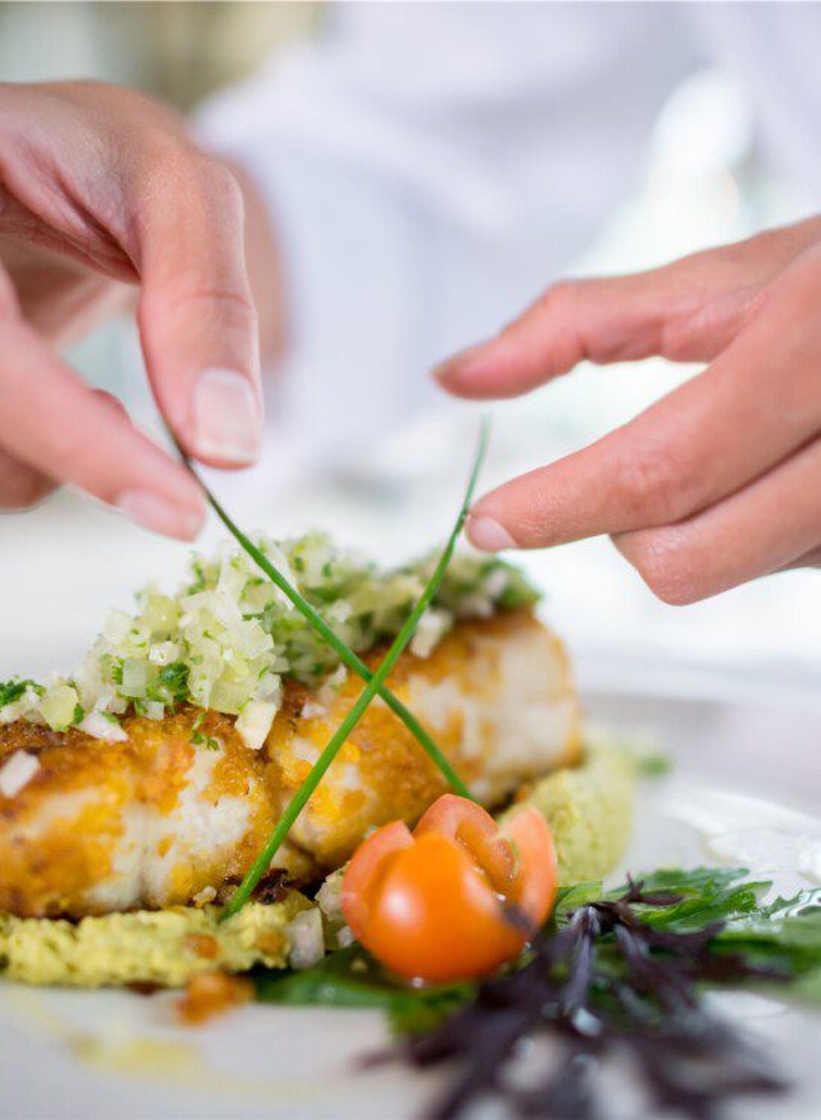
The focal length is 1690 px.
From end to end, how long is the green chive garnish at pixel (x=360, y=704)? Answer: 0.087 m
Tell me how wide the cherry tomato at pixel (x=451, y=890) is. Answer: 0.032 m
how far apart the green chive garnish at pixel (x=360, y=704) and the cherry tomato at pixel (x=451, y=890) Answer: 0.036 m
